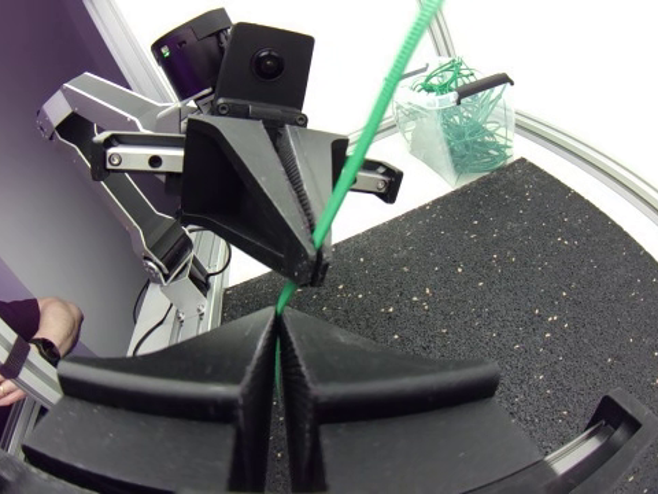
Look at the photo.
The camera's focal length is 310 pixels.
Query: Range to the spot at (326, 303) in m?
Result: 0.412
Query: distance camera the spot at (491, 174)
Measure in m.
Result: 0.479
Query: delta depth the spot at (435, 292) vs the spot at (211, 28) in m?
Result: 0.207
Query: Which one's nearer, the spot at (158, 143) or the spot at (420, 244)?
Result: spot at (158, 143)
Query: is the spot at (147, 59) closer than 0.9 metres to the camera
Result: Yes
Query: Please determine how far apart the spot at (491, 174) and the spot at (435, 292) are. Measure in m.
Result: 0.263
